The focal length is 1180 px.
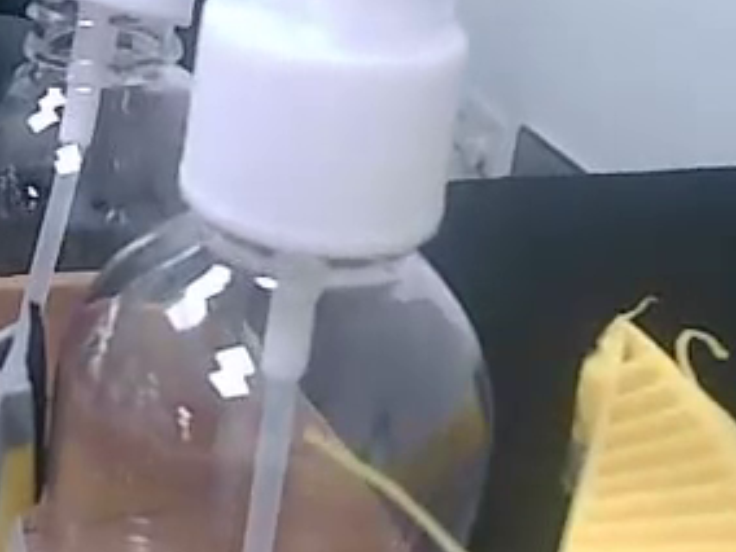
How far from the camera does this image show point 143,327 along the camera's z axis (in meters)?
0.109

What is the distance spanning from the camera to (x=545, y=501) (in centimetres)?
26.5

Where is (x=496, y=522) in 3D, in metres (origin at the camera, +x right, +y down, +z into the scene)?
(0.025, 0.050, 0.256)

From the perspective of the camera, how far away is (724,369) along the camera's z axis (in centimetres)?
32.4

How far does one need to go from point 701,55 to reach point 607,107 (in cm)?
15.4

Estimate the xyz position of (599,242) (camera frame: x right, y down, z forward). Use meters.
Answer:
(0.070, -0.011, 0.380)

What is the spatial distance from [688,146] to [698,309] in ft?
2.799

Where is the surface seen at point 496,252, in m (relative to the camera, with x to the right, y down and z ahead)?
(0.038, -0.007, 0.364)

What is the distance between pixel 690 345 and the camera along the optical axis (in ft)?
1.088

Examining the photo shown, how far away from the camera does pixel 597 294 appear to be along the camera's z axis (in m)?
0.350

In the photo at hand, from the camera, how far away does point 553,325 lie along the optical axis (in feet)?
1.084

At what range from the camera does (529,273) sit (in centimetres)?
35.5

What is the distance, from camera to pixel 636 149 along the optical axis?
1242mm

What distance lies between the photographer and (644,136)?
122.9 cm
